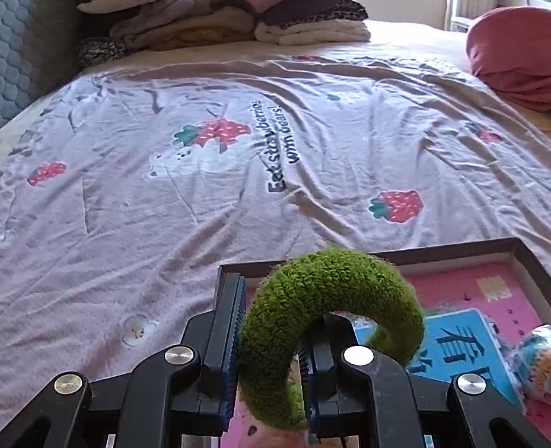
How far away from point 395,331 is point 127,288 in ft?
0.914

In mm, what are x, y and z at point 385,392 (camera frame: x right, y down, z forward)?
(23, 36, 70)

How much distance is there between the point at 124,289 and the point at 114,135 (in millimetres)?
328

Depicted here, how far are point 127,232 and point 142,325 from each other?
0.127 m

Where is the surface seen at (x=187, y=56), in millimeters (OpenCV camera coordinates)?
(-255, -478, 950)

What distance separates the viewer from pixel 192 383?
79mm

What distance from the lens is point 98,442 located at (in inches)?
2.63

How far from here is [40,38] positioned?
79.9cm

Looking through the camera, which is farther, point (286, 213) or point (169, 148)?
point (169, 148)

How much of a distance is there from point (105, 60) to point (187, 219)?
0.924 m

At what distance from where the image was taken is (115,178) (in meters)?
0.455

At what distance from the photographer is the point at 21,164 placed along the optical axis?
0.485 meters

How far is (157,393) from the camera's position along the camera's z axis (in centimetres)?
7.0

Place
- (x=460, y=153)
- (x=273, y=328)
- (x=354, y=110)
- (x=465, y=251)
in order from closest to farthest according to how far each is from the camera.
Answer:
(x=273, y=328) < (x=465, y=251) < (x=460, y=153) < (x=354, y=110)

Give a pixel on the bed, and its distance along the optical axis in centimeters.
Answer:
(172,199), 42.2 centimeters

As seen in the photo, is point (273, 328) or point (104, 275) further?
point (104, 275)

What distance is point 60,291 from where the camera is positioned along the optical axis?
31.1 centimetres

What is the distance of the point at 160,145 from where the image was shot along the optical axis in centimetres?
51.5
